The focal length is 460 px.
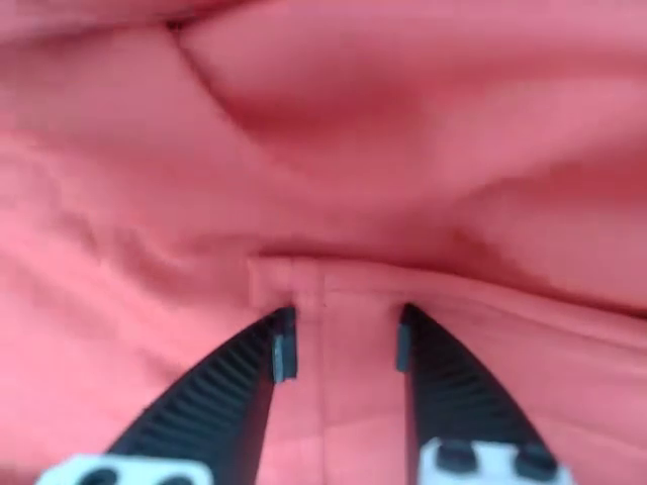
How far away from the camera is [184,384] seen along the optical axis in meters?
0.097

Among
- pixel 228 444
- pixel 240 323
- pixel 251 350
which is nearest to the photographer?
pixel 228 444

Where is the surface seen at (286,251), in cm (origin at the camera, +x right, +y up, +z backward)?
(-1.0, -0.2, -12.6)

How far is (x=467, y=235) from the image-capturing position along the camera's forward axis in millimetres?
117

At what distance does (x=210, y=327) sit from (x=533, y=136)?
99 mm

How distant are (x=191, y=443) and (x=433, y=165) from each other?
78 millimetres

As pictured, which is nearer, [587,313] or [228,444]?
[228,444]

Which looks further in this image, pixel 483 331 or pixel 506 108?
pixel 483 331

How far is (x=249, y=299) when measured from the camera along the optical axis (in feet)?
0.428

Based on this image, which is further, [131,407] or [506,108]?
[131,407]

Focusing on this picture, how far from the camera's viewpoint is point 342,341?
0.433ft

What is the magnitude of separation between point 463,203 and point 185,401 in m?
0.078

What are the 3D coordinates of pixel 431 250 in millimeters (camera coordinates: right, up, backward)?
(29, -2, -120)

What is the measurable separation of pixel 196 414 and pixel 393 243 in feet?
0.206

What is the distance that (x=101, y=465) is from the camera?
73 mm

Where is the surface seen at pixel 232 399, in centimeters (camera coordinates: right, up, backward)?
(-1.9, -3.2, -9.5)

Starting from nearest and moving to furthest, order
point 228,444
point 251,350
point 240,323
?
point 228,444, point 251,350, point 240,323

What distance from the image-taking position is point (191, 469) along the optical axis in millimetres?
74

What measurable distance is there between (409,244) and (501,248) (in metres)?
0.023

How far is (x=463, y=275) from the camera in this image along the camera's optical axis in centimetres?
12.1

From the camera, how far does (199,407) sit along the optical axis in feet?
0.302

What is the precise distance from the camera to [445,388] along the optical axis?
0.094m
